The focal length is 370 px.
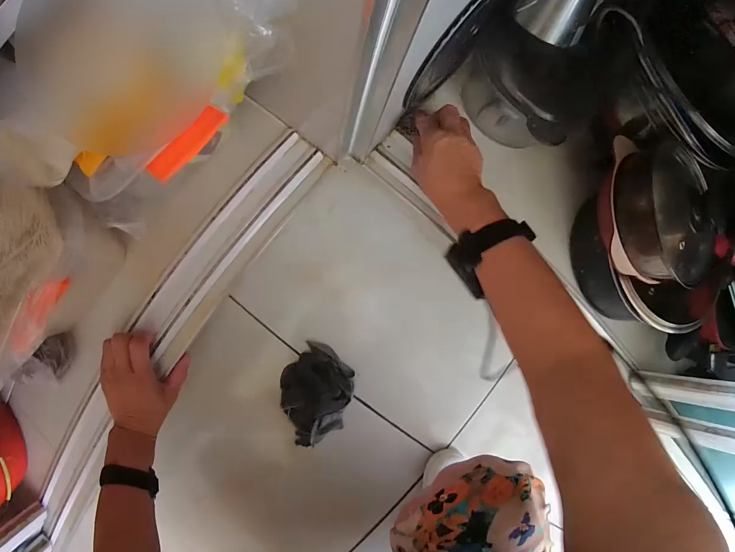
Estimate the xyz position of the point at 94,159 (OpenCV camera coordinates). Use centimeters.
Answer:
(-22.7, -9.7, 23.8)

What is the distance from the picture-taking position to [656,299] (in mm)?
392

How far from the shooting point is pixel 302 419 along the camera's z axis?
53.4cm

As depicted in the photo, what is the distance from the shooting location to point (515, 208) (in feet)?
1.551

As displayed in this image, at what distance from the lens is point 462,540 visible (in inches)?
8.92

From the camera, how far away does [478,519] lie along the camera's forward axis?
23.1 centimetres

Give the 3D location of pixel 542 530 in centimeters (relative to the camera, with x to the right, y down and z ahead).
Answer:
(14.4, 21.2, 23.2)

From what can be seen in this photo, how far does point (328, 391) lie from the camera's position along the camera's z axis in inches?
20.88

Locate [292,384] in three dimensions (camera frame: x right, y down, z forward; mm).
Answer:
(-112, 160, 532)

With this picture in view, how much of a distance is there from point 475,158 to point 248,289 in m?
0.450

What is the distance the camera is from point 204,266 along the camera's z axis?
1.314 feet

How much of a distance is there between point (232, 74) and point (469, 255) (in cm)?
26.9

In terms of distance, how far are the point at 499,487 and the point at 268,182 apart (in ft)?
1.300

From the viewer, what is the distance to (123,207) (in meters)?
0.388

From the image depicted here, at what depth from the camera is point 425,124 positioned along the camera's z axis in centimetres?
41.1
